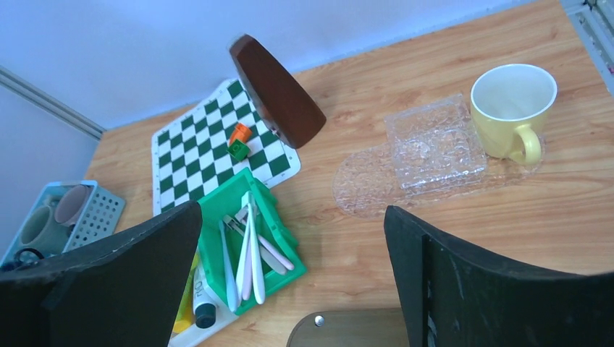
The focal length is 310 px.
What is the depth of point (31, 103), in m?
0.802
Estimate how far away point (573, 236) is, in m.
0.346
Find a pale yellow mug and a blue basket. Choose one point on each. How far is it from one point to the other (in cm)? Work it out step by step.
Pale yellow mug: pixel (515, 90), depth ≈ 37.3 cm
Blue basket: pixel (98, 218), depth ≈ 64.9 cm
Gap in the image plane ≈ 71.6 cm
Depth gap = 64.9 − 37.3 = 27.6 cm
Straight-line distance = √(gap in the image plane² + depth gap²) = √(71.6² + 27.6²) = 76.7 cm
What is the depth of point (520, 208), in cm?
38.0
